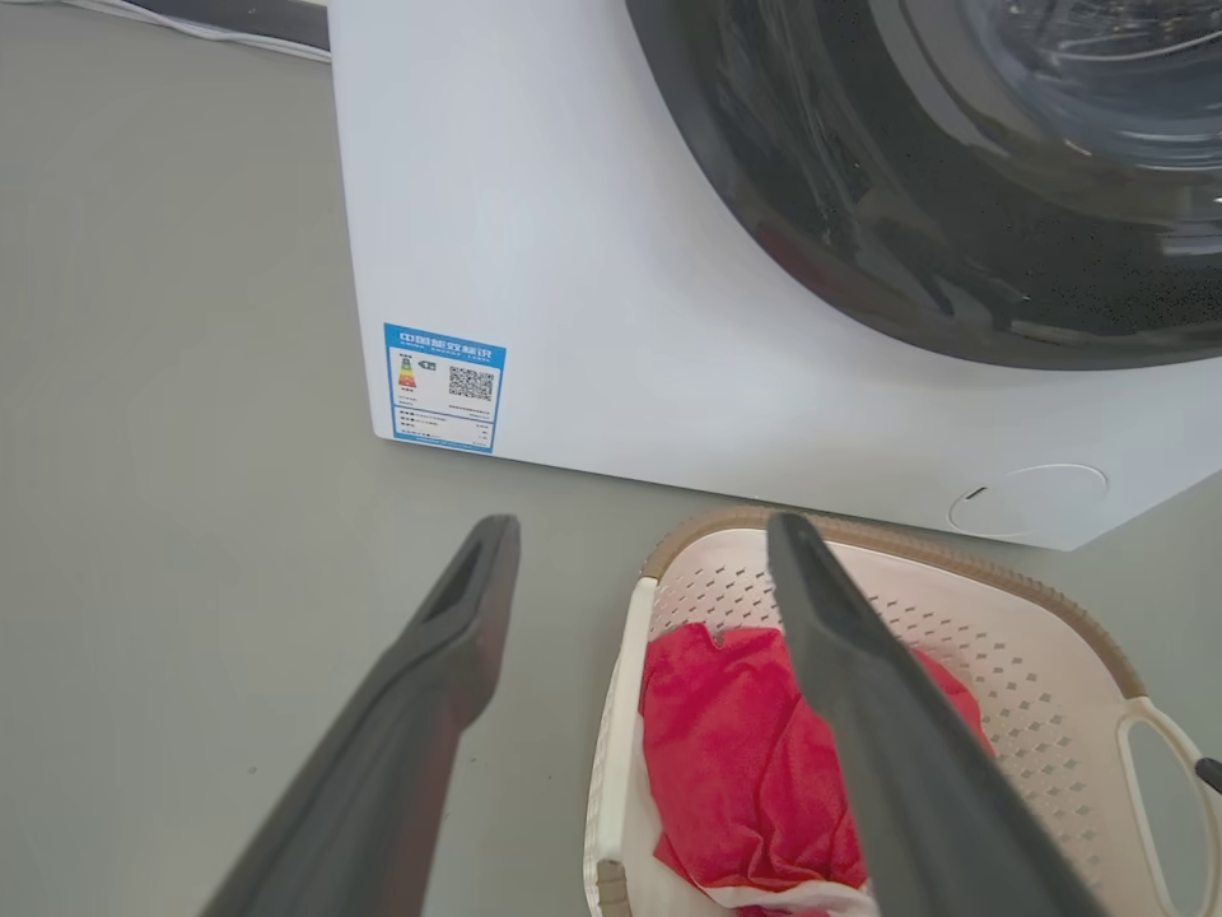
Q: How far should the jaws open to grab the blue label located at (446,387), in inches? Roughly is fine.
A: 3 in.
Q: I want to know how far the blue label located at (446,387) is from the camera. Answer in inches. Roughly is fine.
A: 17 in.
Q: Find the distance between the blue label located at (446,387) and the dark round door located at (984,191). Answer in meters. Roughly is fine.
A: 0.33 m.
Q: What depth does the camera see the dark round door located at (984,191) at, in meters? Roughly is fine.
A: 0.28 m.
